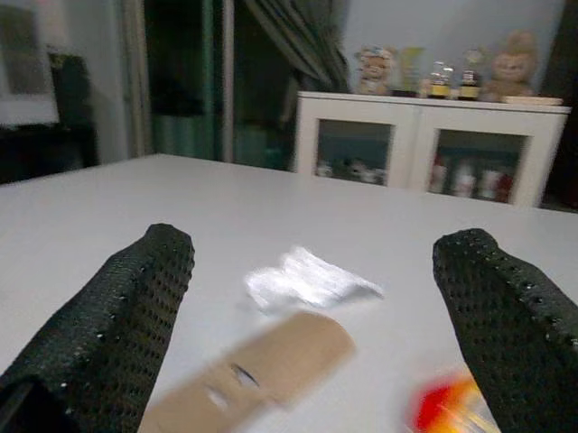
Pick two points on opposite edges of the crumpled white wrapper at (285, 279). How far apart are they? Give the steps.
True span ≈ 11.4 cm
Edge pixels: (244, 283), (353, 274)
Apparent span = √((353 - 244)² + (283 - 274)²) = 109 px
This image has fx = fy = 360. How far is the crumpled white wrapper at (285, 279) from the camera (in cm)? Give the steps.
Depth = focal length × true span / apparent span = 360 × 11.4 / 109 = 37.7 cm
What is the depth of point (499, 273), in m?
0.073
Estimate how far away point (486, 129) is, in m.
0.951
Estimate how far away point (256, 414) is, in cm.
21.2
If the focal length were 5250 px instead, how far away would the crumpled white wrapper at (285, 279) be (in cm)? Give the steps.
Depth = focal length × true span / apparent span = 5250 × 11.4 / 109 = 549.1 cm
